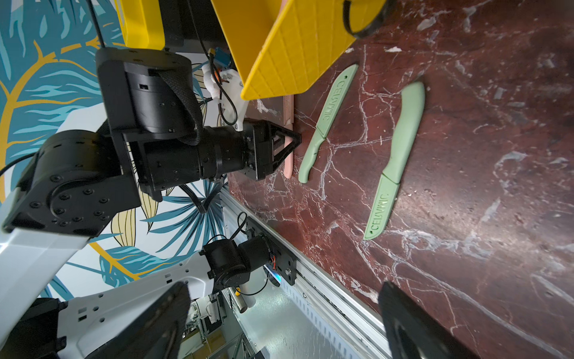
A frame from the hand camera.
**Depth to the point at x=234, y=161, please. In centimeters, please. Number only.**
24.7

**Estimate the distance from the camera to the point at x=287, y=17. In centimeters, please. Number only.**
9.9

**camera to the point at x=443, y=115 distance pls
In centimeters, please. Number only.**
16.9

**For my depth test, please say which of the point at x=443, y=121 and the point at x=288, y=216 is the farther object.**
point at x=288, y=216

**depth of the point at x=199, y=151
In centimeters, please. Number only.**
22.0

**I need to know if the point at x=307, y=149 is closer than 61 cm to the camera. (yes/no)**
Yes.

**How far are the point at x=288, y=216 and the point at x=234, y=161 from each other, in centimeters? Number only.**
18.8

